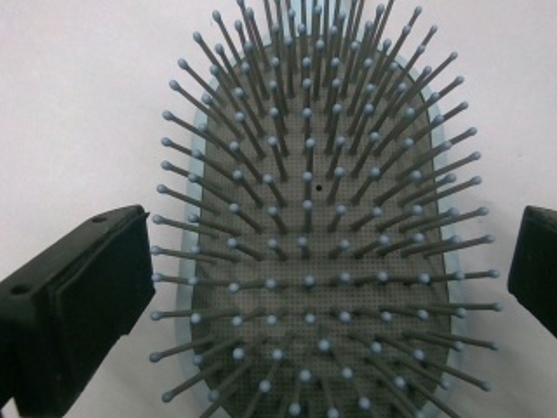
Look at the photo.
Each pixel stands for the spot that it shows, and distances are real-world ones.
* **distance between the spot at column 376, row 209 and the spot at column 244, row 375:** 4.5cm.
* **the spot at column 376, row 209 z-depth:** 8.1cm.
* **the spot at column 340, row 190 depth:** 8.7cm.
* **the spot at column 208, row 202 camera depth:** 9.0cm.
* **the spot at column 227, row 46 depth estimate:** 13.5cm.
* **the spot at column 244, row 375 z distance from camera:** 8.1cm.
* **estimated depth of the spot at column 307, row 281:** 8.1cm.
